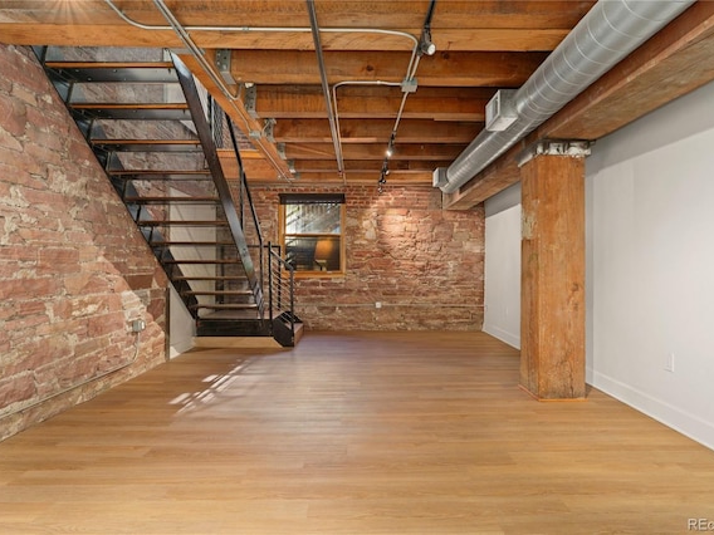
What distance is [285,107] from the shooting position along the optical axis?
3.40m

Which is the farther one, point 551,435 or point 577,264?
point 577,264

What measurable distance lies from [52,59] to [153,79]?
2.27 ft

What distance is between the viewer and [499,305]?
6139 millimetres

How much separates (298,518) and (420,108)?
310cm

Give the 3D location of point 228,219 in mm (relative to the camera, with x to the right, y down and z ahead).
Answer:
(-1302, -491, 4074)

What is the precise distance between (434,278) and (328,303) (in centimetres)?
187

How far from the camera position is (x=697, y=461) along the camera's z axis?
2262mm

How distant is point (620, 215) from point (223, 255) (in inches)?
225

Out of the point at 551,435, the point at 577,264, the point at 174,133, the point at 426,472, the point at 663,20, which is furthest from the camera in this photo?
the point at 174,133

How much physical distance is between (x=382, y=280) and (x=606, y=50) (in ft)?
16.9

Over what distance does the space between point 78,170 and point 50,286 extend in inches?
39.7

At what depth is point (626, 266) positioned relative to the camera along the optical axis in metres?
3.22

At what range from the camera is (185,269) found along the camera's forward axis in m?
5.52

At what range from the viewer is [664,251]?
2828mm

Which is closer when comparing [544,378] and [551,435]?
[551,435]

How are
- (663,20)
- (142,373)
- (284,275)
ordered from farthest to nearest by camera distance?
(284,275)
(142,373)
(663,20)

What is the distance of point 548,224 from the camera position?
10.7 ft

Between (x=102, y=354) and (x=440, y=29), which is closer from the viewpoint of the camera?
(x=440, y=29)

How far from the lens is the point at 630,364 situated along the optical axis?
10.4 feet

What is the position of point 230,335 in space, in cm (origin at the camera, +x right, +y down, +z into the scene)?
(-176, 96, 561)

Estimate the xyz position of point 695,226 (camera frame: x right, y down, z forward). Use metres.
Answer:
(2.24, -0.27, 2.57)

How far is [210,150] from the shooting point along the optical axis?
350cm
